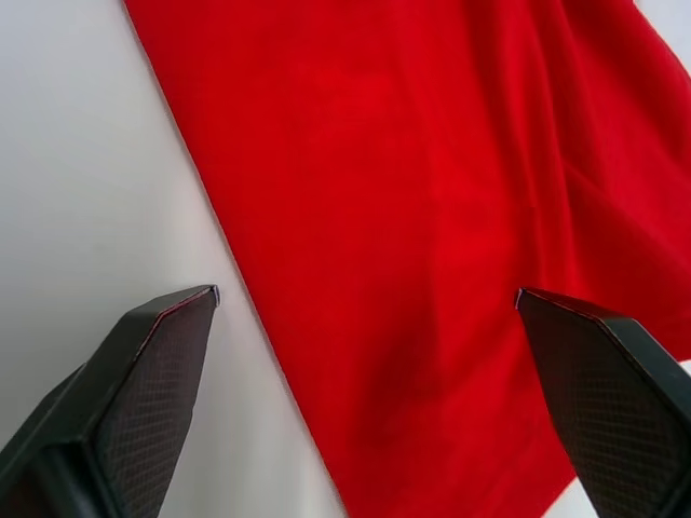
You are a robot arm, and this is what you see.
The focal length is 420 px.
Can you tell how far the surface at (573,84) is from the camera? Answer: About 16 cm.
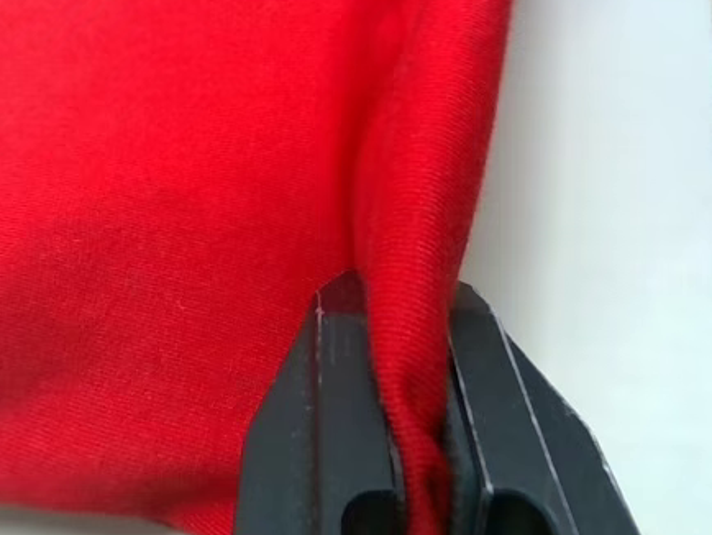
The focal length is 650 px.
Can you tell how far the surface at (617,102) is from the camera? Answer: About 14 cm.
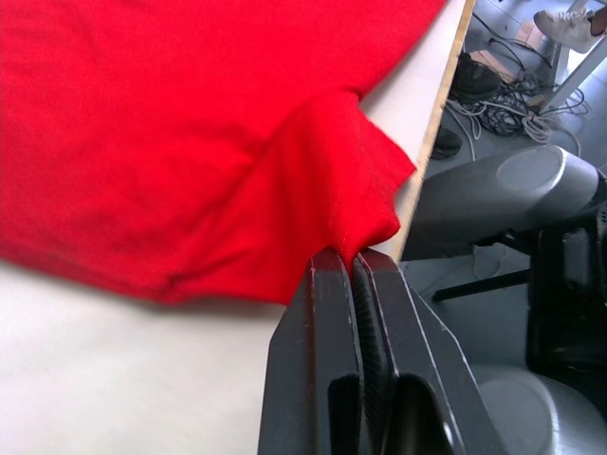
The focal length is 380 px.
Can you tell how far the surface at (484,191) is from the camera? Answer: About 37 cm.
